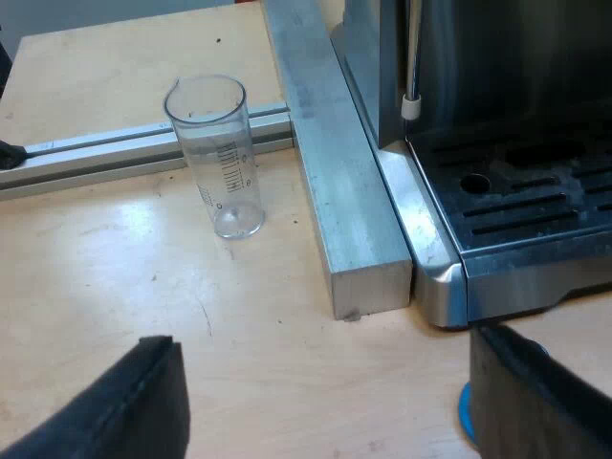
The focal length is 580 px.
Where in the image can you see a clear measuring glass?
(215,156)

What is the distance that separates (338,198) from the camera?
15.31 inches

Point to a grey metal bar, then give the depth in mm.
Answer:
(337,171), 406 mm

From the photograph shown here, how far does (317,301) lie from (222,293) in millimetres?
69

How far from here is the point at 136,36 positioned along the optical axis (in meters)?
0.65

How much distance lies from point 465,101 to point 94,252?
0.966 ft

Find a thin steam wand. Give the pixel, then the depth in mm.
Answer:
(411, 68), 368 mm

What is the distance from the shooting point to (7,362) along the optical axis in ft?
1.26

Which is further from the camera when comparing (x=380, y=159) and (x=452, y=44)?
(x=380, y=159)

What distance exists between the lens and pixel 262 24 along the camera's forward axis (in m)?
0.65

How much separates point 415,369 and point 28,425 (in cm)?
23.9

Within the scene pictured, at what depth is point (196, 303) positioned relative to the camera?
405 millimetres

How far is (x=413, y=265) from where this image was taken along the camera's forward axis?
0.36m

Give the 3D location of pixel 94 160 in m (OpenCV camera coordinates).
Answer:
(-0.180, -0.069, 0.478)

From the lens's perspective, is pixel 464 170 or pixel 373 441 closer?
pixel 373 441

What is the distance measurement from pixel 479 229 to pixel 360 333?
100 mm

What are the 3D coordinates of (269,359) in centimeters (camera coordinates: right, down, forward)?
(-2.9, 7.4, 37.2)

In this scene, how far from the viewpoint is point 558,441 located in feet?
0.27

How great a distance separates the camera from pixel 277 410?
0.35m
